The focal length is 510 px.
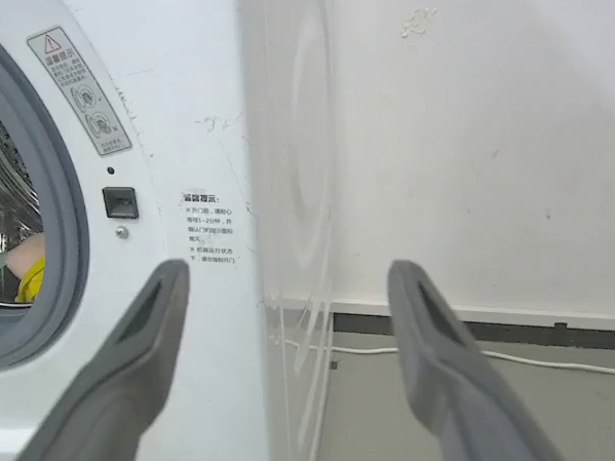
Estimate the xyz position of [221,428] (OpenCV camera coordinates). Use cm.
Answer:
(-6.7, 15.2, 37.5)

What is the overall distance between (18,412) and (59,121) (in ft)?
0.95

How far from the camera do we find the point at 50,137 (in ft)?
1.05

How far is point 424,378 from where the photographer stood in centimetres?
8.7

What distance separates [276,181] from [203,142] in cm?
7.7

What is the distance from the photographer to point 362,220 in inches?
34.21

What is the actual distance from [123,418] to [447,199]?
0.80 meters

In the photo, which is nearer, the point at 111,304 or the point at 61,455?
the point at 61,455

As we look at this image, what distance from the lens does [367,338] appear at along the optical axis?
969mm

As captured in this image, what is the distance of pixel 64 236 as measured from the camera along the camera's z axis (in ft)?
1.15

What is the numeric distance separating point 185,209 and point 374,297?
2.196ft

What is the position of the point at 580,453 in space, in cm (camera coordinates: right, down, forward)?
(37.4, 30.7, 69.9)

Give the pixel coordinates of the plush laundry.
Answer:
(30, 268)

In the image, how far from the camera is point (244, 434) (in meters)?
0.38

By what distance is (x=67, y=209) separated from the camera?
0.34 meters

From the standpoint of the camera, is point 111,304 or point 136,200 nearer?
point 136,200

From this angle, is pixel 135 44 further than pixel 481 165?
No

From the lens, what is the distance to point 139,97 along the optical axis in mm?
278
